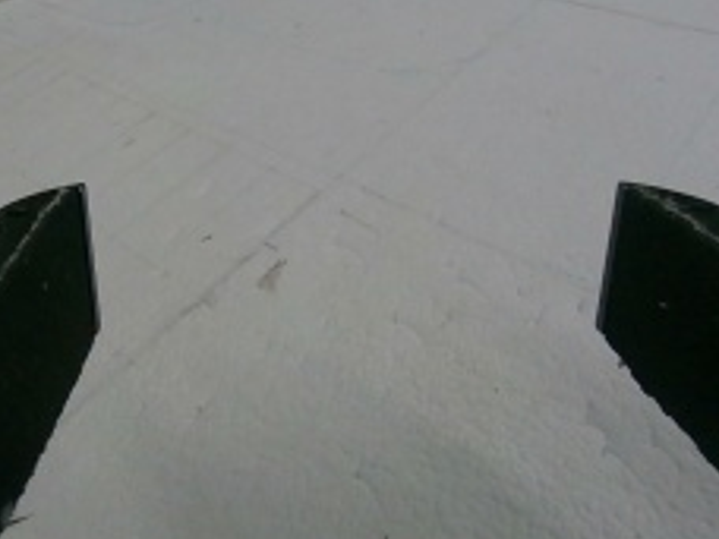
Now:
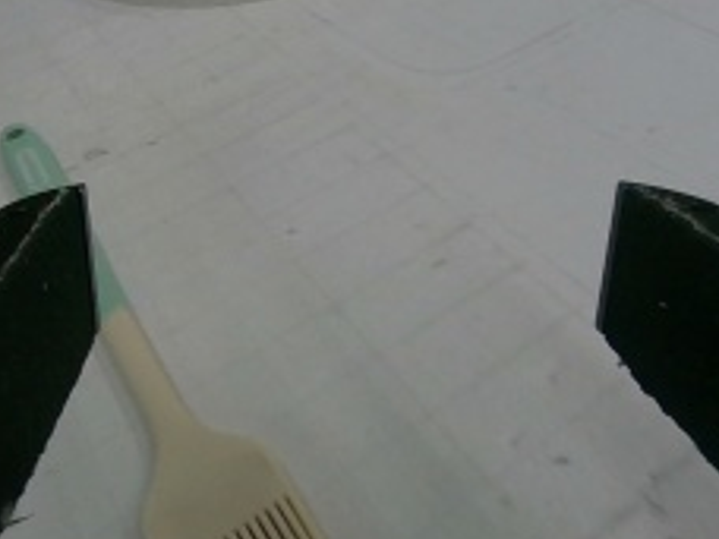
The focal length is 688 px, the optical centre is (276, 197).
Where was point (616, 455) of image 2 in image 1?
[245, 224]
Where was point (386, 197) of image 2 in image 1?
[91, 111]
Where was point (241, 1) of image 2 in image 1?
out of view
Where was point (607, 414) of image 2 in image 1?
[242, 203]
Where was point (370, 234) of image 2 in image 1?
[76, 137]
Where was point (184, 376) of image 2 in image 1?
out of view
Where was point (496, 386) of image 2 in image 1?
[164, 206]
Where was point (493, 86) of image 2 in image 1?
[182, 23]
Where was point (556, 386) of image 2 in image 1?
[208, 195]
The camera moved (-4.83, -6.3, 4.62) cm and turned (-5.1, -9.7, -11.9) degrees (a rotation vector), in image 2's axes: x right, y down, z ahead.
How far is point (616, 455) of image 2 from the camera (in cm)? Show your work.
Match in image 1: (245, 224)
Lens distortion: small
With the camera's turn undone = (245, 224) rotated by (5.1, 9.7, 11.9) degrees = (363, 168)
Parallax in y = 168 - 455 = -287 px
Pixels from centre = 168 - 197 = -29 px
Depth = (focal length * move down - pixels from centre * move ahead) / parallax = (688 * (-6.3) - (-29) * 4.62) / (-287) = (-4334.4 - (-133.98)) / (-287) = -4200.42 / (-287) = 14.6 cm
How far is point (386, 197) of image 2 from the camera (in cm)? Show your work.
Match in image 1: (91, 111)
Lens distortion: small
With the camera's turn undone = (91, 111) rotated by (5.1, 9.7, 11.9) degrees = (236, 27)
Parallax in y = 27 - 197 = -170 px
Pixels from centre = 27 - 197 = -170 px
Depth = (focal length * move down - pixels from centre * move ahead) / parallax = (688 * (-6.3) - (-170) * 4.62) / (-170) = (-4334.4 - (-785.4)) / (-170) = -3549 / (-170) = 20.9 cm
